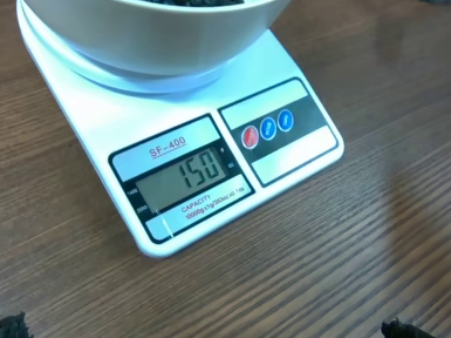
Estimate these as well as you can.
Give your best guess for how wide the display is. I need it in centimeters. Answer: About 2.0 cm.
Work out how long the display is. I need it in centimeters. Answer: About 5.0 cm.
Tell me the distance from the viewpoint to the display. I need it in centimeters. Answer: About 21.8 cm.
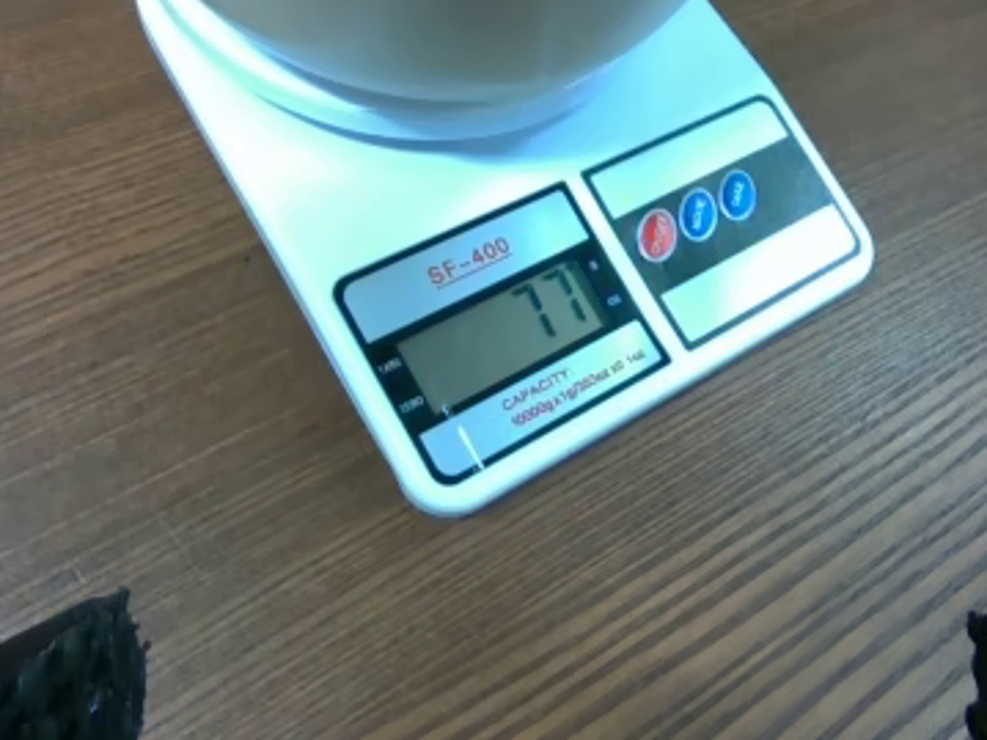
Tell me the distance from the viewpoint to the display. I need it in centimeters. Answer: About 22.3 cm.
